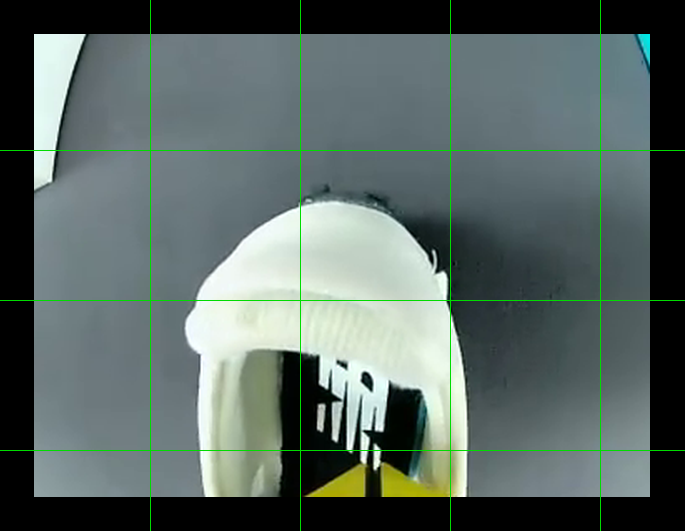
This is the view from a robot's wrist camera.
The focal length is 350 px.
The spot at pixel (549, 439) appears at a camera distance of 157 millimeters.
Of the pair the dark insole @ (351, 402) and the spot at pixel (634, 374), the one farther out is the spot at pixel (634, 374).
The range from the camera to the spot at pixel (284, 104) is 164 millimeters.
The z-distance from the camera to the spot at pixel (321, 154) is 163 millimeters.
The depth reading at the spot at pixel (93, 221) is 167 millimeters.
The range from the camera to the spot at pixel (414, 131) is 161 millimeters.
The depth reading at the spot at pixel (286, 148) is 163 millimeters.
